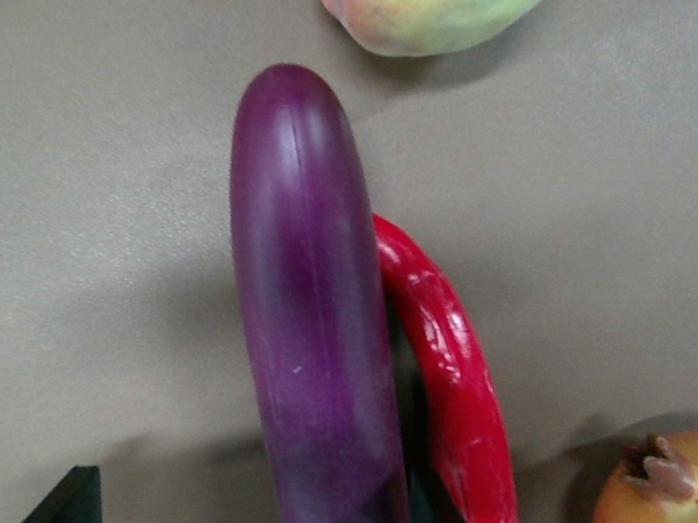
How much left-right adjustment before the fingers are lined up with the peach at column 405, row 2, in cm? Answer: 3.7 centimetres right
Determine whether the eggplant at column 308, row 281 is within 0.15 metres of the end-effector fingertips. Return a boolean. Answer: true
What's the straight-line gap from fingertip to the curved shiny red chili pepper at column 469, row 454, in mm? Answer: ~65 millimetres
